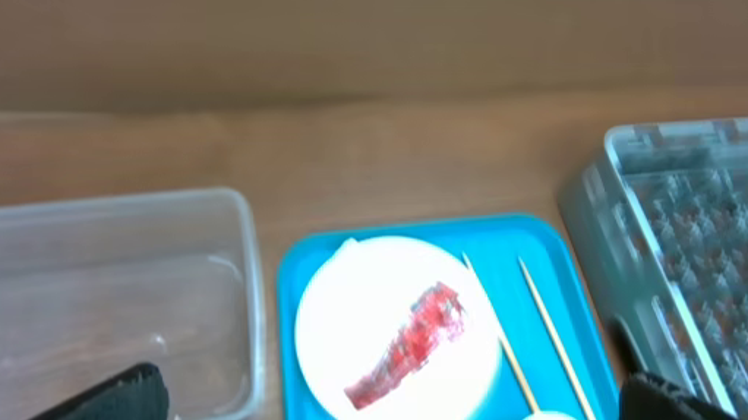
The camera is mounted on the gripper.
Measured sideways from the fingers, the position of the red scrap is 4 cm to the right.
To line up with the wooden chopstick at (535, 293), the gripper must shift right.
Depth-wise, along the approach, the red scrap lies in front of the fingers by 27 cm.
Ignoring sideways offset, the wooden chopstick at (535, 293) is ahead of the fingertips along the approach axis by 34 cm.
